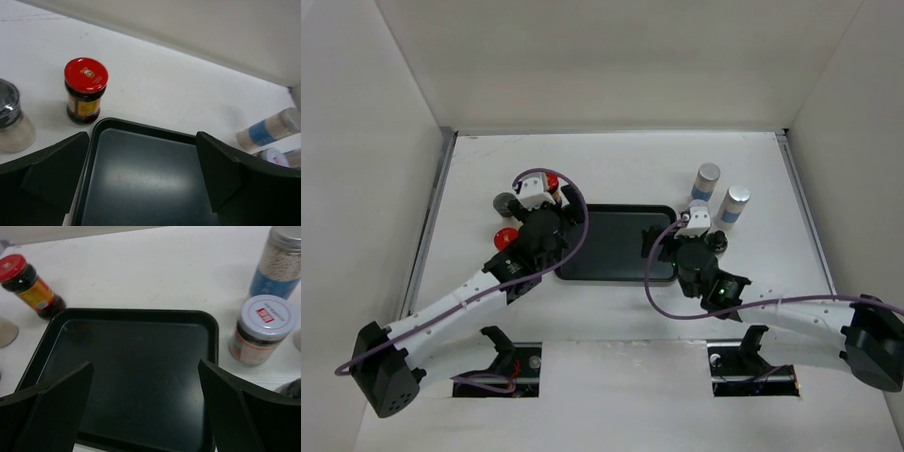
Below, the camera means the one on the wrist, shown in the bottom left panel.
What's the sideways correction so the jaws line up with the white-lidded brown jar at pixel x=263, y=329, in inches?

Right: 5.3 inches

If the hand keeps moving straight where it points, how far until the fingertips are level with the white-lidded brown jar at pixel x=263, y=329, in inches?

Around 2.5 inches

